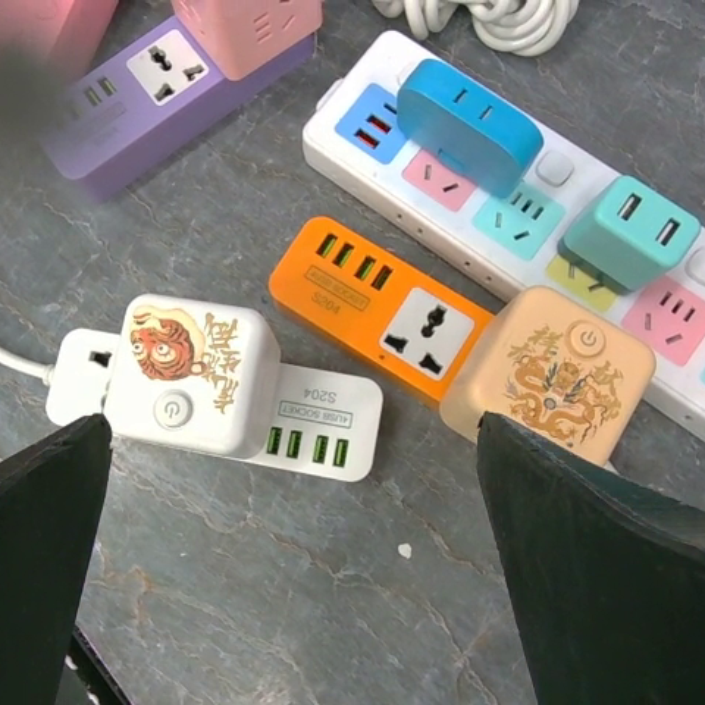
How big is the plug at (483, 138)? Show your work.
Actual span ≈ 6.3 cm
Edges: (402, 84), (528, 168)
Span in pixels = √((528 - 402)² + (168 - 84)²) = 151 px
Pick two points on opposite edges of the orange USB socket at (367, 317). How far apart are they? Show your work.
Actual span ≈ 4.9 cm
Edges: (349, 348), (402, 262)
Span in pixels = √((402 - 349)² + (348 - 262)²) = 101 px
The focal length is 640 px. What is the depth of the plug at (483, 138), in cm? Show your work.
Depth = focal length · actual span / span in pixels = 640 · 6.3 / 151 = 26.7 cm
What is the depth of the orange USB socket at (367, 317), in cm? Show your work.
Depth = focal length · actual span / span in pixels = 640 · 4.9 / 101 = 31.0 cm
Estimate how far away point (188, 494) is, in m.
0.322
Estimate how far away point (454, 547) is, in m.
0.309
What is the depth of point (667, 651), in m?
0.073
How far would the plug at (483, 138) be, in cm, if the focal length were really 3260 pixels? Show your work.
Depth = focal length · actual span / span in pixels = 3260 · 6.3 / 151 = 136.0 cm
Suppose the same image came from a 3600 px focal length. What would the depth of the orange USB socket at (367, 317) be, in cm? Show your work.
Depth = focal length · actual span / span in pixels = 3600 · 4.9 / 101 = 174.7 cm
